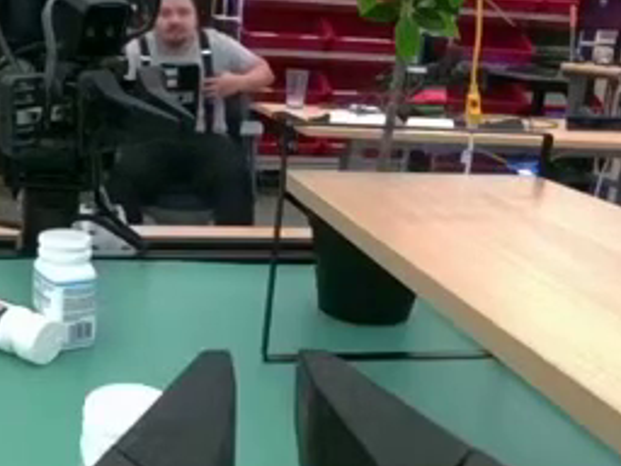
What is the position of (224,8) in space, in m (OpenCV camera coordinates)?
(-0.470, -1.196, 4.183)

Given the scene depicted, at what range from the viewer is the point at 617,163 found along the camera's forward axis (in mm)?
3497

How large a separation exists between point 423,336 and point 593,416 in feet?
1.397

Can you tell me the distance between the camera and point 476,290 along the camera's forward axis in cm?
34.0

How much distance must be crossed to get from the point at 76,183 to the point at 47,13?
6.92 inches

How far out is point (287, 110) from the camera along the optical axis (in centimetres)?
270.0

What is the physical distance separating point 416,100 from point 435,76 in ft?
1.307

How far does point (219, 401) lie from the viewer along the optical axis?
8.6 centimetres

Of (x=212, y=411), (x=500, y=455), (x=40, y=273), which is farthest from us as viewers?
(x=40, y=273)

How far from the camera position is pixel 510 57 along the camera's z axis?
395.0cm

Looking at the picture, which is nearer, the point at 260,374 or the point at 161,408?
the point at 161,408

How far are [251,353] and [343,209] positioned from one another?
0.618ft

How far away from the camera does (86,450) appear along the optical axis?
1.063 ft

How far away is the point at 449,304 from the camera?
0.332 m

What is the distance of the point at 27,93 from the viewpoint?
1.723 feet

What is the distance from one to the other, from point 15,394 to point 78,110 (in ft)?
0.665

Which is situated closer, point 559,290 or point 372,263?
point 559,290

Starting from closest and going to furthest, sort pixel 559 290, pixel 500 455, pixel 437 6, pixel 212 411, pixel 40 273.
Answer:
pixel 212 411
pixel 559 290
pixel 500 455
pixel 40 273
pixel 437 6

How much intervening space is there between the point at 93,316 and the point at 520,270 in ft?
1.065

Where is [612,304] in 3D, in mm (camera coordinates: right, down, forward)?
(119, 29, 338)

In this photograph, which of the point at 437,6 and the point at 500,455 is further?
the point at 437,6

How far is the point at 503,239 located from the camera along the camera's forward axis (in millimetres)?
426

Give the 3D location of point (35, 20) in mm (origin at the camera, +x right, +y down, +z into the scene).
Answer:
(-214, -165, 586)
